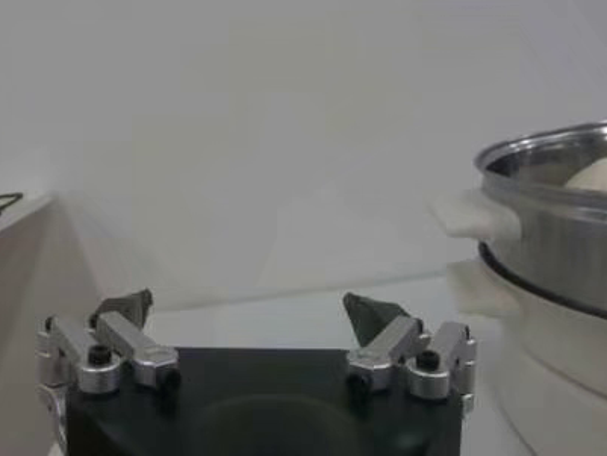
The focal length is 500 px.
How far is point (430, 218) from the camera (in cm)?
69.0
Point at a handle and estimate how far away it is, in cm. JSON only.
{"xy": [473, 217], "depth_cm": 34.9}
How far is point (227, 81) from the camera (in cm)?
68.7
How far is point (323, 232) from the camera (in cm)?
70.8
